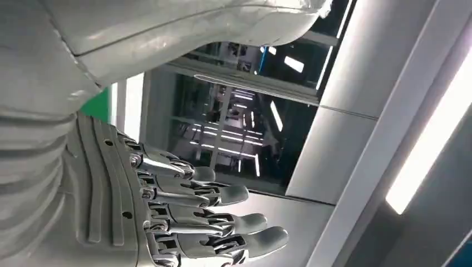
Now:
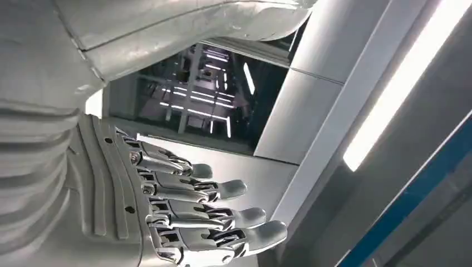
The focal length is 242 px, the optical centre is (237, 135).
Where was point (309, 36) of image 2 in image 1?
[337, 74]
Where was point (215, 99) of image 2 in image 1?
[243, 137]
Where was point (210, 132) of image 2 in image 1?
[238, 170]
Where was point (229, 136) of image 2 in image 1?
[258, 174]
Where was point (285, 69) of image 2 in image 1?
[315, 107]
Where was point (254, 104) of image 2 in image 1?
[283, 141]
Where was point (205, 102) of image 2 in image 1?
[234, 140]
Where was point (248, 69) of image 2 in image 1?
[275, 107]
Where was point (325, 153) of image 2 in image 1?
[363, 192]
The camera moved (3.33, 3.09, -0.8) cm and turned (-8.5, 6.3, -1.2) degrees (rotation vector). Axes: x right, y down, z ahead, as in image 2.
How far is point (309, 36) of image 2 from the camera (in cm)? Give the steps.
Match in image 1: (337, 74)
Lens distortion: small
Corrected for the turn = (337, 74) rotated by (8.5, -6.3, 1.2) degrees = (313, 39)
Parallax in x = 313 - 309 = 4 px, too small to triangulate
Depth ≈ 233.6 cm
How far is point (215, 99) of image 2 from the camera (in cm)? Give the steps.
Match in image 1: (243, 137)
Lens distortion: small
Corrected for the turn = (243, 137) rotated by (8.5, -6.3, 1.2) degrees = (217, 101)
Parallax in x = 217 - 215 = 2 px, too small to triangulate
Depth ≈ 267.6 cm
